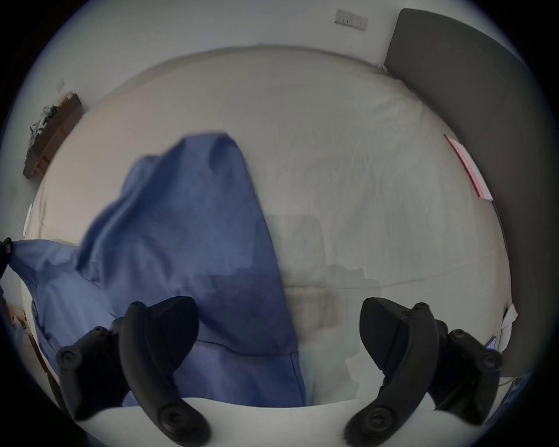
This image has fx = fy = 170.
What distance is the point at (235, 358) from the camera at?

Somewhere near 9.0 centimetres.

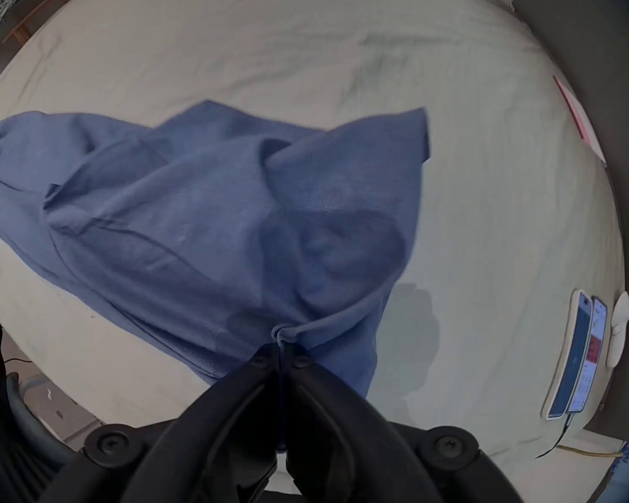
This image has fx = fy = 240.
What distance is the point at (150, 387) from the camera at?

Somewhere near 12.1 centimetres.

